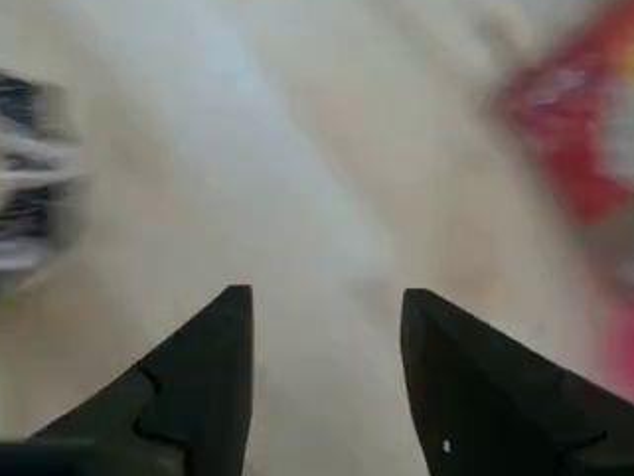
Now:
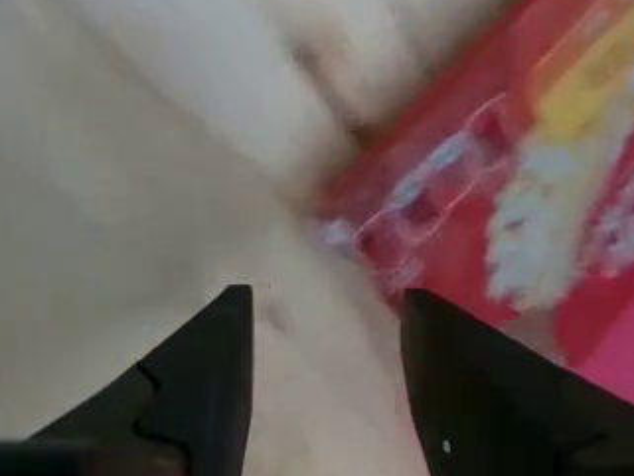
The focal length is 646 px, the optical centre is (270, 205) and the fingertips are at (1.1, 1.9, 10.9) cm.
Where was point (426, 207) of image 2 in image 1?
[561, 108]
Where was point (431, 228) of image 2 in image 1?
[564, 121]
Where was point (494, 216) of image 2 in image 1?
[610, 122]
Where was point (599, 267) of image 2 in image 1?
out of view
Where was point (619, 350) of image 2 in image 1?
out of view
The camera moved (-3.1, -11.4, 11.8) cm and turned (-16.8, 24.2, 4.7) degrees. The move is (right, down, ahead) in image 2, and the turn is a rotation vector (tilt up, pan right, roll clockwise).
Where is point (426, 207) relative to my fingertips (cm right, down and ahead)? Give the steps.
In image 1: (561, 108)
Lens distortion: small
Without the rotation = (561, 108) rotated by (16.8, -24.2, -4.7) degrees = (265, -97)
Parallax in y = -97 - 207 = -304 px
Pixels from centre = -97 - 205 = -302 px
Depth = (focal length * move down - pixels from centre * move ahead) / parallax = (646 * (-11.4) - (-302) * 11.8) / (-304) = (-7364.4 - (-3563.6)) / (-304) = -3800.8 / (-304) = 12.5 cm
Right of the camera = (x - centre x) * depth / focal length = (426 - 270) * 12.5 / 646 = 3.0 cm
Down from the camera = (y - centre y) * depth / focal length = (207 - 205) * 12.5 / 646 = 0.0 cm
Offset = (right, down, depth) - fingertips = (3.0, 0.0, 12.5) - (1.1, 1.9, 10.9) = (1.9, -1.9, 1.6) cm
Between the fingers? no
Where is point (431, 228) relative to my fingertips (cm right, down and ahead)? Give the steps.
In image 1: (564, 121)
Lens distortion: small
Without the rotation = (564, 121) rotated by (16.8, -24.2, -4.7) degrees = (268, -83)
Parallax in y = -83 - 228 = -311 px
Pixels from centre = -83 - 205 = -288 px
Depth = (focal length * move down - pixels from centre * move ahead) / parallax = (646 * (-11.4) - (-288) * 11.8) / (-311) = (-7364.4 - (-3398.4)) / (-311) = -3966 / (-311) = 12.8 cm
Right of the camera = (x - centre x) * depth / focal length = (431 - 270) * 12.8 / 646 = 3.2 cm
Down from the camera = (y - centre y) * depth / focal length = (228 - 205) * 12.8 / 646 = 0.5 cm
Offset = (right, down, depth) - fingertips = (3.2, 0.5, 12.8) - (1.1, 1.9, 10.9) = (2.1, -1.4, 1.9) cm
Between the fingers? no
